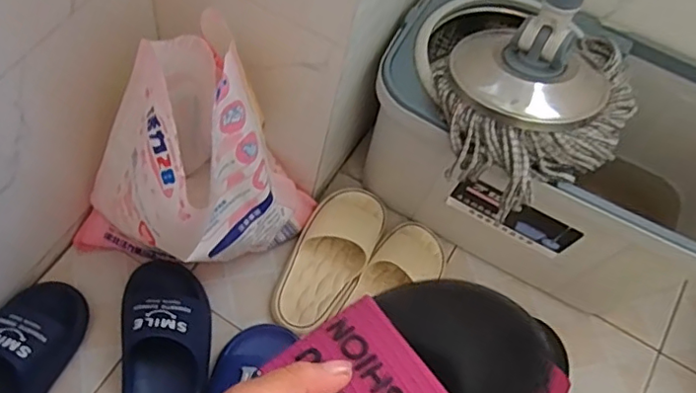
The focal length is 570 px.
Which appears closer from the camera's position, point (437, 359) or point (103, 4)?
point (437, 359)

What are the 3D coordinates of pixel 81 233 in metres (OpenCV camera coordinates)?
(-0.393, 0.054, 0.782)

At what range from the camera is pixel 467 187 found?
0.755 meters

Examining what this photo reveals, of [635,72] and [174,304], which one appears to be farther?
[635,72]

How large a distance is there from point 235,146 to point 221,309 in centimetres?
30.2

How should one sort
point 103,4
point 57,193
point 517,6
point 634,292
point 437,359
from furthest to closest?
point 634,292
point 517,6
point 57,193
point 103,4
point 437,359

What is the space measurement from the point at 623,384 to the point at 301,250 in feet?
1.547

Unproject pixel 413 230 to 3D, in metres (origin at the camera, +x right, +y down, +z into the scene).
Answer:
(0.091, 0.052, 0.873)

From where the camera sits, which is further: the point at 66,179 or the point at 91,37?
the point at 66,179

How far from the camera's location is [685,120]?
0.805 metres

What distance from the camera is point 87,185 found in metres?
0.732

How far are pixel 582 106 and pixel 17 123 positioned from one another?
23.79 inches

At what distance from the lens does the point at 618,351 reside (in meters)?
0.857

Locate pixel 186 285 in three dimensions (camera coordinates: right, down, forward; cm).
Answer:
(-22.1, 12.2, 74.6)

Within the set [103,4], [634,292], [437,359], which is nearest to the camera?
[437,359]

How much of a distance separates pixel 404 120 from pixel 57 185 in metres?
0.450

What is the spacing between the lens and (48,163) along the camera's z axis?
0.642 meters

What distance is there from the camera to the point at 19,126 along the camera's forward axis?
57.2 cm

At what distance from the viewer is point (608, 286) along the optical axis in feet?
2.890

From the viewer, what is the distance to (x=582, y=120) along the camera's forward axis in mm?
640

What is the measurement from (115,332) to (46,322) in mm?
93

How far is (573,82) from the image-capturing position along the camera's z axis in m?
0.662

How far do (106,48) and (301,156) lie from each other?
0.283m
